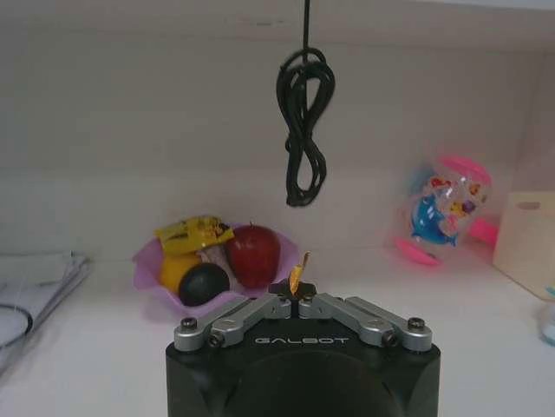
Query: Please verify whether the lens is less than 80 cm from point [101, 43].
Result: yes
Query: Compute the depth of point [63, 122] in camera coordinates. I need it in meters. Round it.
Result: 0.48
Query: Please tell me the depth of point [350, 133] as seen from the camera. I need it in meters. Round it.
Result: 0.55
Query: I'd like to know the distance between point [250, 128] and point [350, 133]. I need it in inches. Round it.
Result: 6
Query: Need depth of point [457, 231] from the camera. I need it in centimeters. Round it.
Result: 53
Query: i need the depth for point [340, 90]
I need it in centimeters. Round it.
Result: 52
